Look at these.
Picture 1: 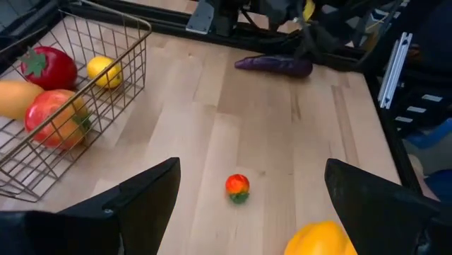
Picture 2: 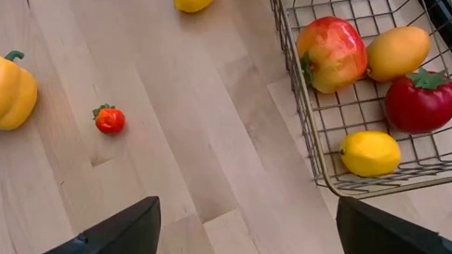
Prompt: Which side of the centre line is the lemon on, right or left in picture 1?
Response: left

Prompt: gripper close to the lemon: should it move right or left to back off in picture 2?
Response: left

